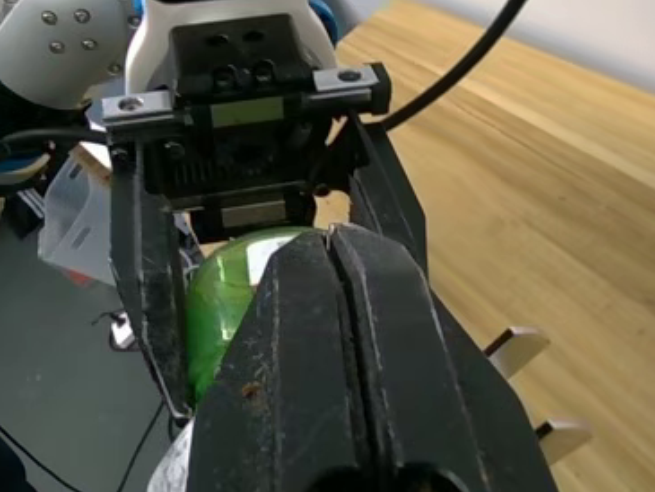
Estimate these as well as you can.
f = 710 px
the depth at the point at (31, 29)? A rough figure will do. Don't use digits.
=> twenty-four centimetres
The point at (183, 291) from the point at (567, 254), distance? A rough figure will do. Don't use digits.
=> twenty-nine centimetres
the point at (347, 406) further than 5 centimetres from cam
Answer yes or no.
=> yes
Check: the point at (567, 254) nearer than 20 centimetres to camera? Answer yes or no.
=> no
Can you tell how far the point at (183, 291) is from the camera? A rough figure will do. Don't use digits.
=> sixteen centimetres
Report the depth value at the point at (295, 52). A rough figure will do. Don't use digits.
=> eighteen centimetres
